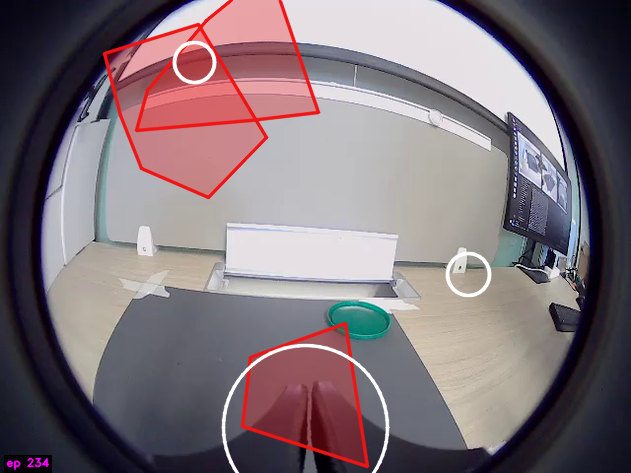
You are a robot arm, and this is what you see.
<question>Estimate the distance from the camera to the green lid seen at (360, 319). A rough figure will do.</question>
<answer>14 in.</answer>
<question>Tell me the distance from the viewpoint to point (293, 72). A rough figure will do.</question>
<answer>17 in.</answer>
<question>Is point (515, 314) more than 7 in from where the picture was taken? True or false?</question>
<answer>True.</answer>
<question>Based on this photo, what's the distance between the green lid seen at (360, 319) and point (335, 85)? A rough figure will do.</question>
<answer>15 in.</answer>
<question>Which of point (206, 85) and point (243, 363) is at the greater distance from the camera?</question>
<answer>Point (206, 85).</answer>
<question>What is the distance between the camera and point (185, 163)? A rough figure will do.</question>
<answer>17 in.</answer>
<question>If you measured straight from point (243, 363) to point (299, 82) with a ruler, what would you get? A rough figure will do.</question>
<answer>17 in.</answer>
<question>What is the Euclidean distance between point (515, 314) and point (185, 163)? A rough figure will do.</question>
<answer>28 in.</answer>
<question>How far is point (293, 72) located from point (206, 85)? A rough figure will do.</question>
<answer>7 in.</answer>
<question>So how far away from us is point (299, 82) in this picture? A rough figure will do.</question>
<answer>16 in.</answer>
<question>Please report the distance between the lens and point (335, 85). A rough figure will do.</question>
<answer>16 in.</answer>
